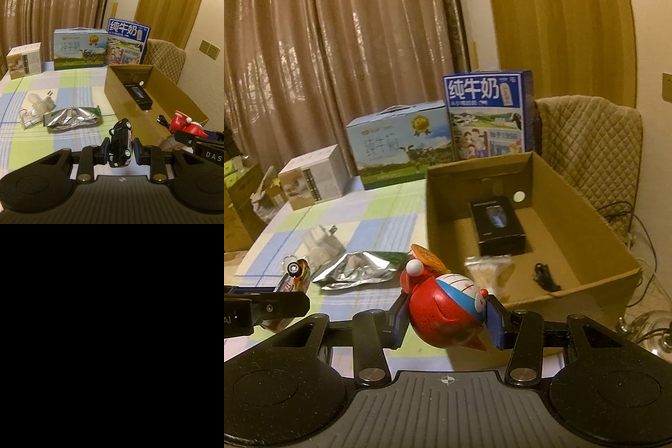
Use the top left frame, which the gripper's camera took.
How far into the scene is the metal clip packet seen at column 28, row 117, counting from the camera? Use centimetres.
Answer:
33.8 cm
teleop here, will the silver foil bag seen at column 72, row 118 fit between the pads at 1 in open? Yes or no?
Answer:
no
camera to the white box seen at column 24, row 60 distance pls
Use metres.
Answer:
0.442 m
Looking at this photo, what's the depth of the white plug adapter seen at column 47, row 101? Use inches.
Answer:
14.4 in
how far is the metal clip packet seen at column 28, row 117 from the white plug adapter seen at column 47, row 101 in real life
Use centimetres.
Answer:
8.6 cm
